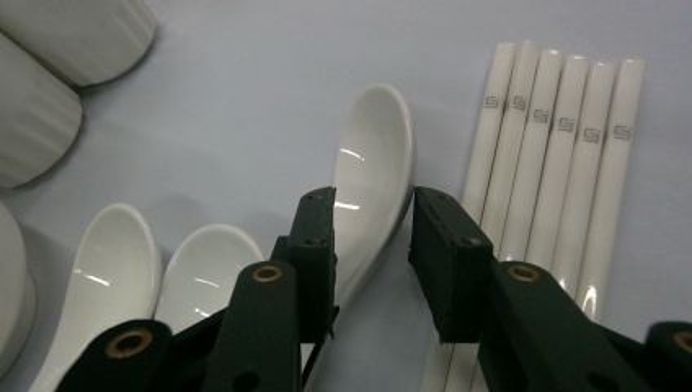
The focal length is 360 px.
Next: point x=299, y=61 or point x=459, y=190, which is closer to the camera?
The closer one is point x=459, y=190.
Estimate depth: point x=369, y=368.
Around 10.5 cm.
How far from the camera would you say point x=199, y=116 is?
Looks like 16.6 cm.
Between point x=369, y=368 and point x=103, y=142, how far is it?
I'd say 16.3 cm.
I'm wondering how far point x=299, y=61 is from point x=199, y=116.
I get 5.3 cm.
Let me check the distance from point x=325, y=348 to point x=320, y=172.
~6.3 cm
What's the camera depth reading for point x=320, y=172?
The camera is 13.8 cm from point x=320, y=172.
what depth is point x=103, y=142 at
17.4 cm from the camera.
